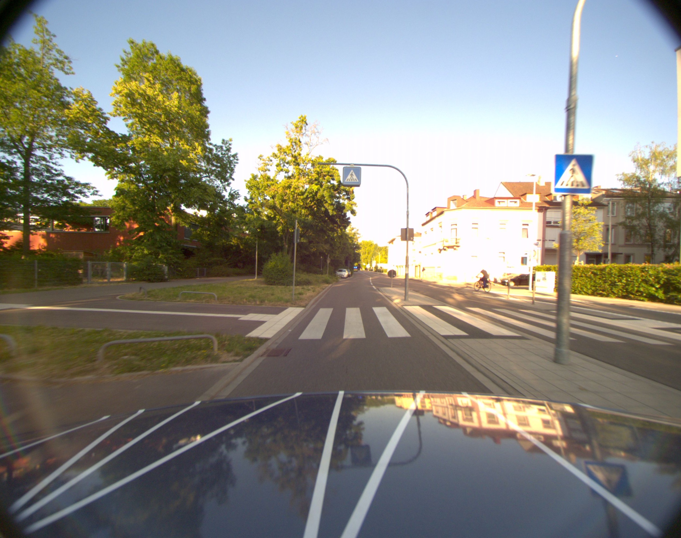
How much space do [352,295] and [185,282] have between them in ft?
47.5

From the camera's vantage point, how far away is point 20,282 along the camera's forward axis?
12.3 meters

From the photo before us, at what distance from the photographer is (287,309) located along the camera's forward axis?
9495 mm

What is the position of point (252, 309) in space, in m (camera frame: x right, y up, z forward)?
(-3.49, -1.47, 9.30)

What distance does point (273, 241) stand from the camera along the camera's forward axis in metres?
23.2

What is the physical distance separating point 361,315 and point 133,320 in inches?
274

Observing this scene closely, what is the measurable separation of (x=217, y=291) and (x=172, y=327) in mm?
6951

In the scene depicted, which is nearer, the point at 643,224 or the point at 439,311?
the point at 439,311

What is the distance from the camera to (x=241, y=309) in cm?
923

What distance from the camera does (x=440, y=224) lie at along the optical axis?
33.9 metres

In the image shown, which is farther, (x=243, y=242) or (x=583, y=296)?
(x=243, y=242)

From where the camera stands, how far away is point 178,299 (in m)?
10.6

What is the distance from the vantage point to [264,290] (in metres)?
14.3

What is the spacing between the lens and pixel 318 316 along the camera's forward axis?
333 inches

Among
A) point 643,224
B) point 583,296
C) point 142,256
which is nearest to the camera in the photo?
point 583,296

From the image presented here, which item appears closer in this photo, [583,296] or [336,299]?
[336,299]

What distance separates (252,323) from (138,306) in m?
5.41

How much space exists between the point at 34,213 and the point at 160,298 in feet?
59.3

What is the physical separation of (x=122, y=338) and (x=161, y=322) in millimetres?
1659

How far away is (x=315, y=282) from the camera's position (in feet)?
64.6

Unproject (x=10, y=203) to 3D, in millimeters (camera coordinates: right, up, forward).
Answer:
(-25244, 5165, 18223)

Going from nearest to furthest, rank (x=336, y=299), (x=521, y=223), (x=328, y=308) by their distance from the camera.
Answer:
1. (x=328, y=308)
2. (x=336, y=299)
3. (x=521, y=223)

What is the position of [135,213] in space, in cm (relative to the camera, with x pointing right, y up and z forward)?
(-1752, 490, 2034)
